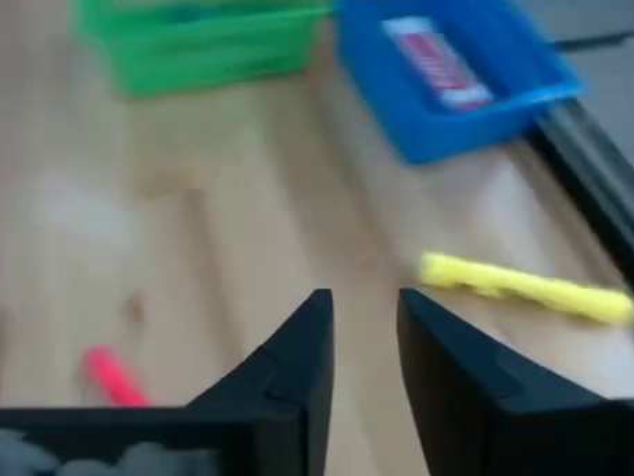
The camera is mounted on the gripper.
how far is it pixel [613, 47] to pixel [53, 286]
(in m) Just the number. 2.178
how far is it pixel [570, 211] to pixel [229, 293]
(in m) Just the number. 0.223
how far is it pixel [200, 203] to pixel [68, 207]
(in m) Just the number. 0.073
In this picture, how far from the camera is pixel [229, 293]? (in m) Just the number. 0.243
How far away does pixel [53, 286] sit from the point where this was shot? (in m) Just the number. 0.237
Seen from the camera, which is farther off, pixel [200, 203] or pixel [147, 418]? pixel [200, 203]
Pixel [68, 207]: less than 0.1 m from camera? no
